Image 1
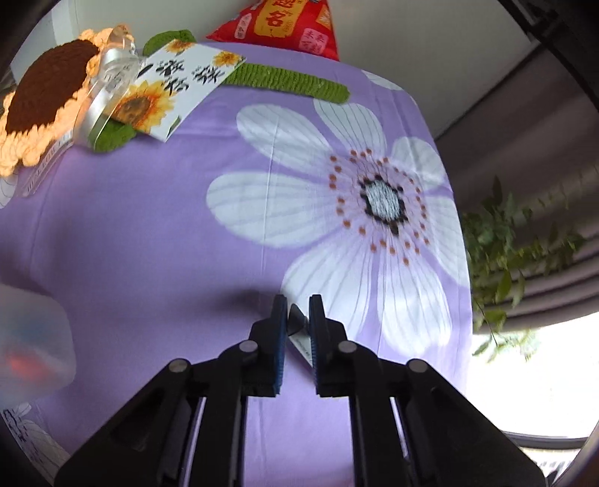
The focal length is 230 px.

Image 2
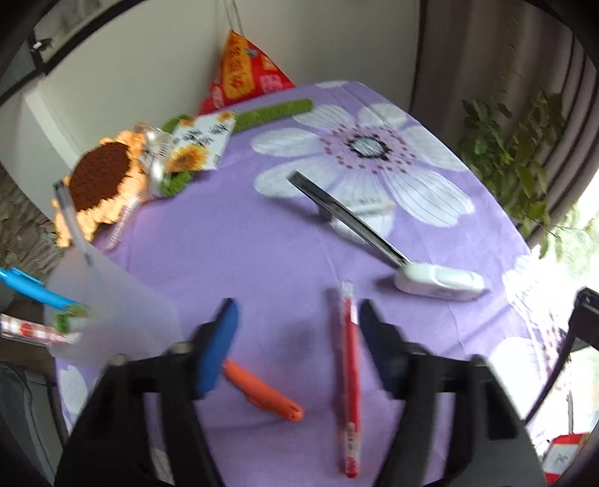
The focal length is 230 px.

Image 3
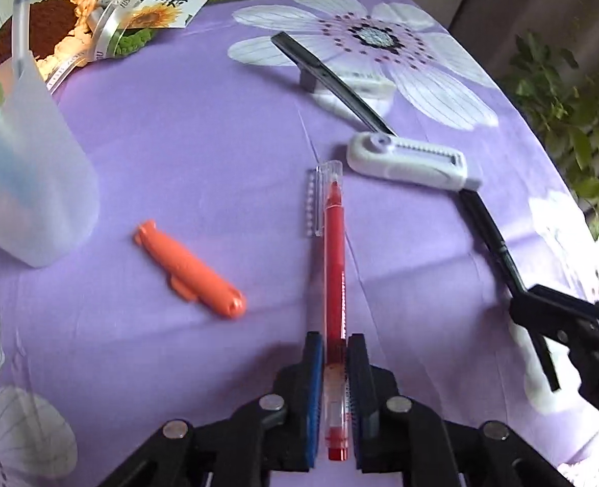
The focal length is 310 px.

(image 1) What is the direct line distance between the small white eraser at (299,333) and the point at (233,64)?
8.4 inches.

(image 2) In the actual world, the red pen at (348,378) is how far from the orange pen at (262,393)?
2.2 inches.

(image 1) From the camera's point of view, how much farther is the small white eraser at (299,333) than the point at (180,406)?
3.1 inches.

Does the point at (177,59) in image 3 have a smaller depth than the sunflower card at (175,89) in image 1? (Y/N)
N.

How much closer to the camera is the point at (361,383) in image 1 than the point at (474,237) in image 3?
4.0 inches.

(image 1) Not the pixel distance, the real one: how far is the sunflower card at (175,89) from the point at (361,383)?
8.2 inches.

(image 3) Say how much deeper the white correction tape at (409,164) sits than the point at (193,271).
1.0 inches.

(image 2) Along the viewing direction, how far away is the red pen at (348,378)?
5.1 inches.

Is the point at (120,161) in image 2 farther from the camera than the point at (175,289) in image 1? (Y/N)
Y.

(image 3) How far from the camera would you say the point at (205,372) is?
4.9 inches.

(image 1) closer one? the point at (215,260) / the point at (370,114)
The point at (215,260).

